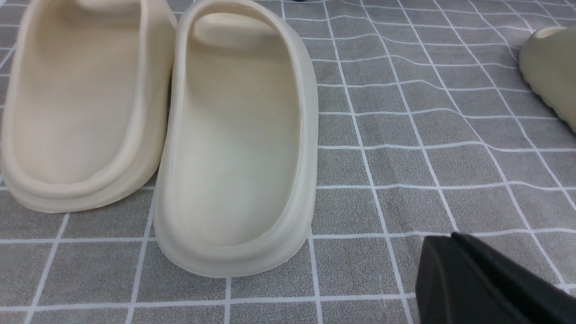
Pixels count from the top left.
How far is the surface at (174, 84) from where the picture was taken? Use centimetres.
About 26.3 cm
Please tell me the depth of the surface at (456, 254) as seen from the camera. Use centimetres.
About 10.3 cm
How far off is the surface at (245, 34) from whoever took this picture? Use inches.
About 13.0 in
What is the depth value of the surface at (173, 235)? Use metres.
About 0.203 m
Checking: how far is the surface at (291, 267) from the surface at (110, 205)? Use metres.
About 0.114 m
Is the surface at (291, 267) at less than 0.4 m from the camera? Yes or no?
Yes
